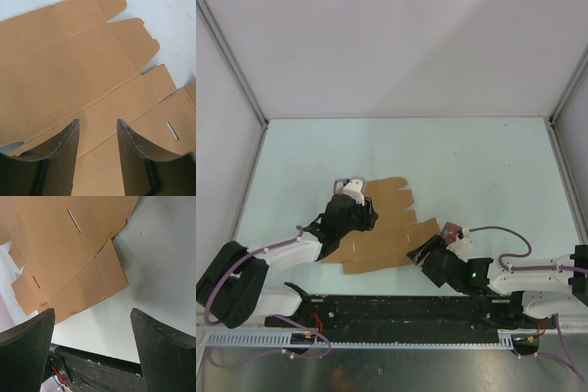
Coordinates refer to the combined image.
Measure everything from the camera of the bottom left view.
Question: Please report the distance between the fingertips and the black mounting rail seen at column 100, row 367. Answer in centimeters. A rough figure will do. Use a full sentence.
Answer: The distance separating the black mounting rail seen at column 100, row 367 from the fingertips is 14cm.

